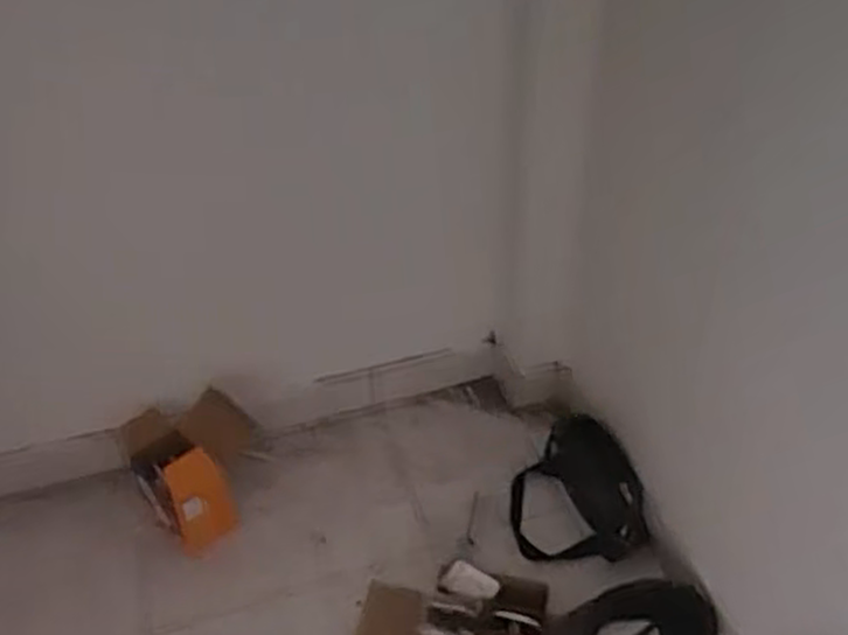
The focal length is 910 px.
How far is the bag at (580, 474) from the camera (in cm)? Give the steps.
Edge pixels: (578, 413), (578, 559)
Physical span ≈ 26.9 cm
Apparent span = 559 - 413 = 146 px
Depth = focal length × physical span / apparent span = 910 × 26.9 / 146 = 167.7 cm
